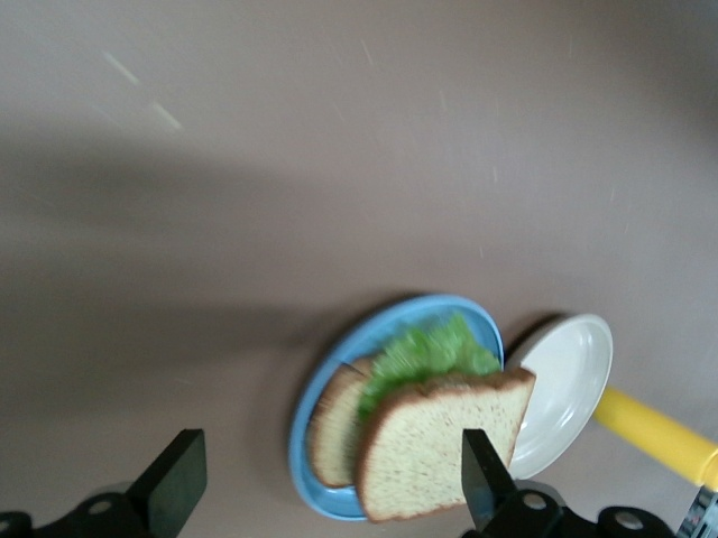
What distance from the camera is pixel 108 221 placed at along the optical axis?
0.682ft

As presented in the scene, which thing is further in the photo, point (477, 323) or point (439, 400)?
point (477, 323)

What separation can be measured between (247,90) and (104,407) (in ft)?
0.613

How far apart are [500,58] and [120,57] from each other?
9.29 inches

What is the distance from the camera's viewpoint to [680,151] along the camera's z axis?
46.9cm

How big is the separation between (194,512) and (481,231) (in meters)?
0.291

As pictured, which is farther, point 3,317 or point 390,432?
point 390,432

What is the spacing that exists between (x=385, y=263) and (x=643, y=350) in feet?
1.601

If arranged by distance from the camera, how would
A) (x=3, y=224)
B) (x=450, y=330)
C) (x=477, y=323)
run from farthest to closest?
1. (x=477, y=323)
2. (x=450, y=330)
3. (x=3, y=224)

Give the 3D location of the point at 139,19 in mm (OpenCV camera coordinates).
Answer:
(-98, -111, 189)

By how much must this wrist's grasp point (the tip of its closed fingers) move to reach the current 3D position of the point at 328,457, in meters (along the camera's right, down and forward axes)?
(-0.014, 0.070, 0.146)

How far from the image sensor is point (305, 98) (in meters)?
0.238

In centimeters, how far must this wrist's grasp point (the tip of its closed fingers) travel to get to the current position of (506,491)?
7.1

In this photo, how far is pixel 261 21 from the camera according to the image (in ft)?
0.703

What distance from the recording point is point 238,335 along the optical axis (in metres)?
0.264

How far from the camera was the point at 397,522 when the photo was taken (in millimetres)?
426

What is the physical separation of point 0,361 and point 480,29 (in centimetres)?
32.9

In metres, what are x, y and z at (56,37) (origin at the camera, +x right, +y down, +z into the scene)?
(-0.125, -0.097, 0.176)

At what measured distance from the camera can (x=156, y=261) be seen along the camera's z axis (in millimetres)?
226

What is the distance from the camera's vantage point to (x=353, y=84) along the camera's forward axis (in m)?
0.250

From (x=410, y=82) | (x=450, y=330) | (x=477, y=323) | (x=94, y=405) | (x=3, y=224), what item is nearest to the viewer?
(x=3, y=224)

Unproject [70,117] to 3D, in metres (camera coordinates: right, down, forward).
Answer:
(-0.127, -0.068, 0.187)

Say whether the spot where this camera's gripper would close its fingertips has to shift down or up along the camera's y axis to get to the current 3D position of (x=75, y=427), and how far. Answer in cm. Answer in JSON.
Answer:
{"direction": "down", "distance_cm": 2.1}

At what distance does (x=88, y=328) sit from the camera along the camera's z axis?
21.9 cm

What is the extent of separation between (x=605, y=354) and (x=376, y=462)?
1.106ft

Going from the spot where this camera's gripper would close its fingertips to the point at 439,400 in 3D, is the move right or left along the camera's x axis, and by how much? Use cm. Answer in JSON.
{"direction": "right", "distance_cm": 6.3}

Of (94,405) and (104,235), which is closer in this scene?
(104,235)
